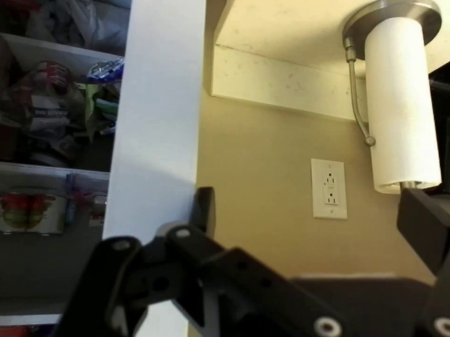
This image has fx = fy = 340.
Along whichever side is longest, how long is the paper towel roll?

about 29.1 centimeters

